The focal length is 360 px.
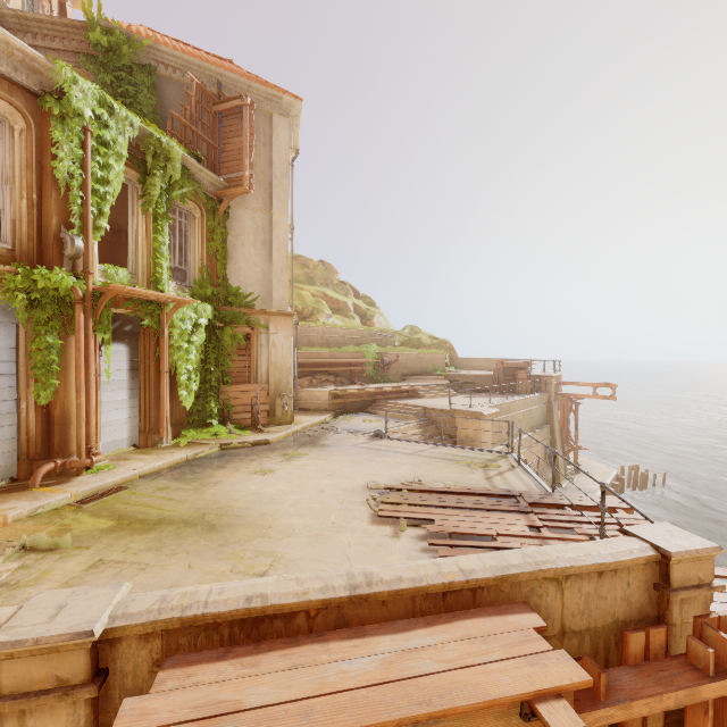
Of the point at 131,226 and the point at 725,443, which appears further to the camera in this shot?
the point at 725,443

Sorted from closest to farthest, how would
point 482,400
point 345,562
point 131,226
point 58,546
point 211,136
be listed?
point 345,562
point 58,546
point 131,226
point 211,136
point 482,400

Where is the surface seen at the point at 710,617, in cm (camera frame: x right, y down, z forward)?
(317, 232, 332)

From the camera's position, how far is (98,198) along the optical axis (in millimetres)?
9023

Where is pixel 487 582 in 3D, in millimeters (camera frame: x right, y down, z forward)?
(1039, 1827, 3037)

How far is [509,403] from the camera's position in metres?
19.0

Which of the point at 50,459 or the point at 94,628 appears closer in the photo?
the point at 94,628

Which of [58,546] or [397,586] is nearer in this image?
[397,586]

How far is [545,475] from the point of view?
73.4 ft

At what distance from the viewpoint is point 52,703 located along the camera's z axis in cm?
226

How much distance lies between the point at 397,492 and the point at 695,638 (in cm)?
493

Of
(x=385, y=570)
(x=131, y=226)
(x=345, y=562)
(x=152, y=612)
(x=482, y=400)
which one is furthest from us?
(x=482, y=400)

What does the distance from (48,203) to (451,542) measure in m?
10.8

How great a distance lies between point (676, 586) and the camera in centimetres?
335

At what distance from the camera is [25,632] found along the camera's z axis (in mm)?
2299

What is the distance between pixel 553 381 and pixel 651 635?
23.2 meters

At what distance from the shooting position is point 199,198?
12648 mm

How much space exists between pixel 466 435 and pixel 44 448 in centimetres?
1378

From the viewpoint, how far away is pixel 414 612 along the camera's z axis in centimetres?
292

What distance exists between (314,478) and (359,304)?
26.8 meters

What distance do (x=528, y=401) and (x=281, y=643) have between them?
21231mm

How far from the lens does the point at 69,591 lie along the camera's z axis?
106 inches

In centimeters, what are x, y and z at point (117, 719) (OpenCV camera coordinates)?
(-136, 197, 202)
